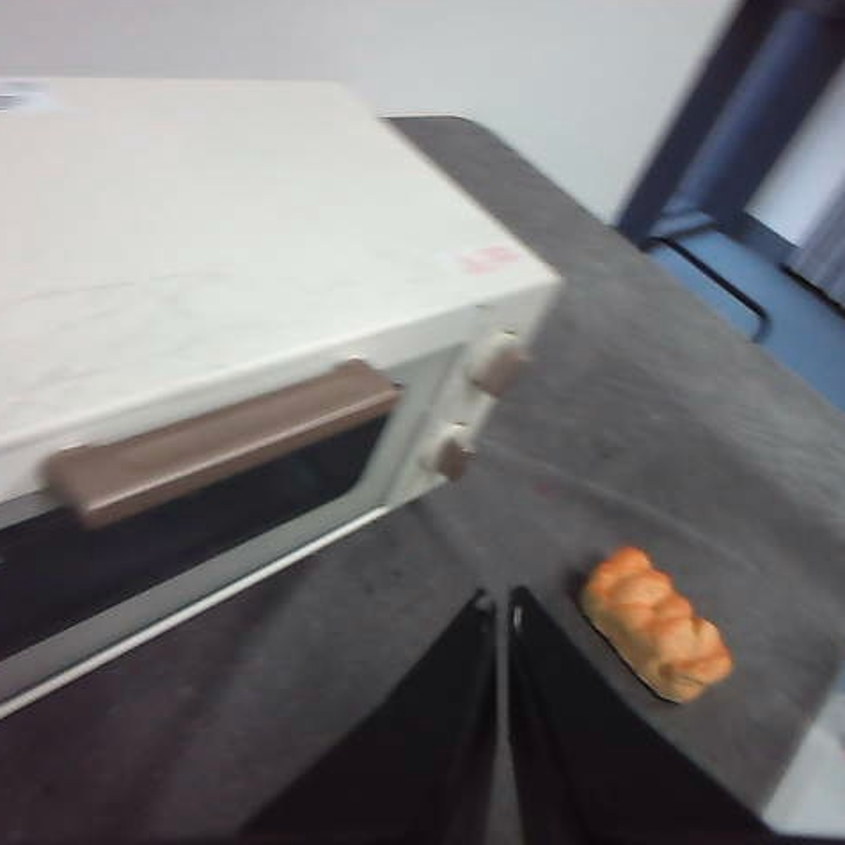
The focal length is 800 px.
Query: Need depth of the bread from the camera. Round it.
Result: 51 cm
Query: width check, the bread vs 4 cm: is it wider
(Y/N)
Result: Y
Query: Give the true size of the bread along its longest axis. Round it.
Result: 10 cm
